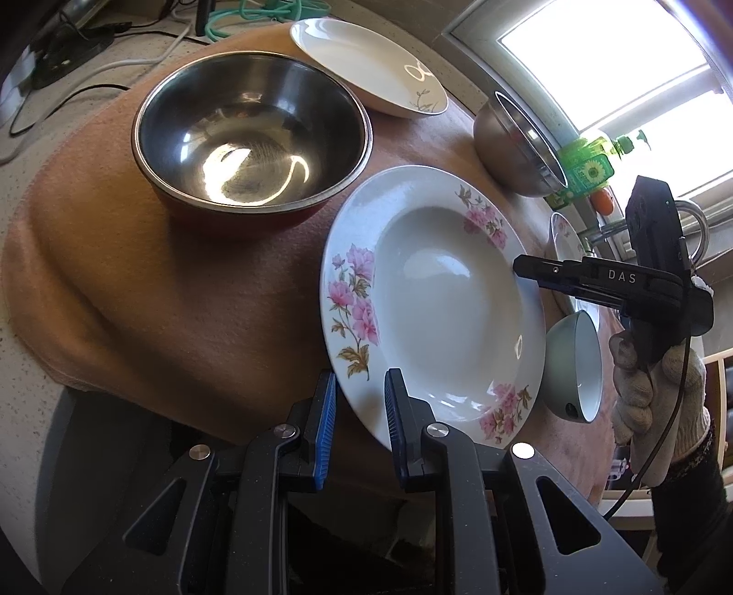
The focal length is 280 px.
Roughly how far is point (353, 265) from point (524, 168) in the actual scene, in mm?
235
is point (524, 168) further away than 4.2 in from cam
Yep.
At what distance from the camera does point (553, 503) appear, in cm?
4.7
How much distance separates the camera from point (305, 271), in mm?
151
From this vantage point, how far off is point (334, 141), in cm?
13.1
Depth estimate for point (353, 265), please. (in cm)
13.8
